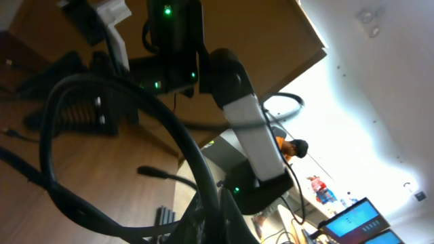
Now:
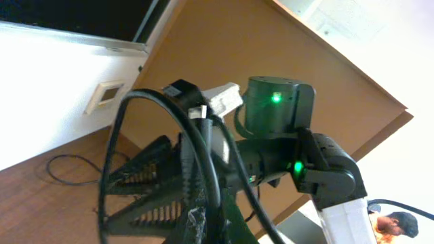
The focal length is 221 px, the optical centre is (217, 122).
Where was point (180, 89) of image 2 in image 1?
moved
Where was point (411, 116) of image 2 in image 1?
[325, 54]
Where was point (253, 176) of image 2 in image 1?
moved
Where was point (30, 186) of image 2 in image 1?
out of view
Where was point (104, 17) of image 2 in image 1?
out of view
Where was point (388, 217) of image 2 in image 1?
[289, 142]
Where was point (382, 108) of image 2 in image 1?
[306, 44]
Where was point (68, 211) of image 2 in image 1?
out of view
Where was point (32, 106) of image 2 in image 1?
out of view
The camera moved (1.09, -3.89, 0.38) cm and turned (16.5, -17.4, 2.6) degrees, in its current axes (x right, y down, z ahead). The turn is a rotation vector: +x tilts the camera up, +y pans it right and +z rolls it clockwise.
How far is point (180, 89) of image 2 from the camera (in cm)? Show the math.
In image 1: it moved, so can't triangulate
Depth by eye ≈ 18.9 cm
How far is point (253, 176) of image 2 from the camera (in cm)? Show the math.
In image 1: it moved, so can't triangulate
Depth by eye ≈ 23.8 cm
